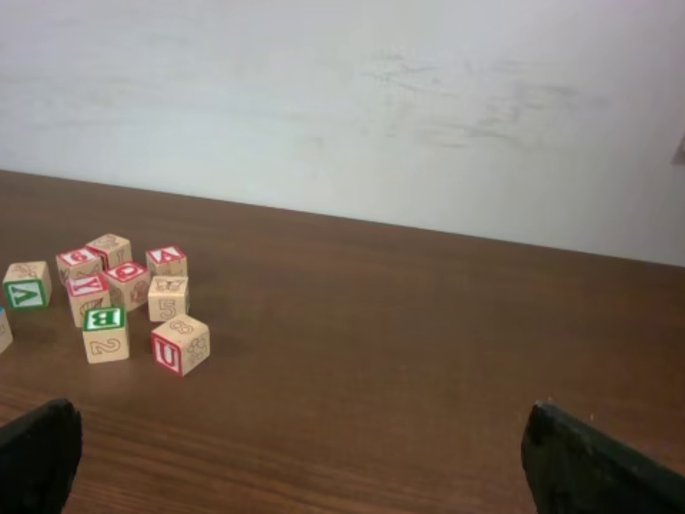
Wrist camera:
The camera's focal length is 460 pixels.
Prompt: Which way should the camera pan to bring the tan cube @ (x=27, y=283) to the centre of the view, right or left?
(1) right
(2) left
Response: (2) left

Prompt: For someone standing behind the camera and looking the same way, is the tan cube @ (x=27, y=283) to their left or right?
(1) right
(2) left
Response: (2) left

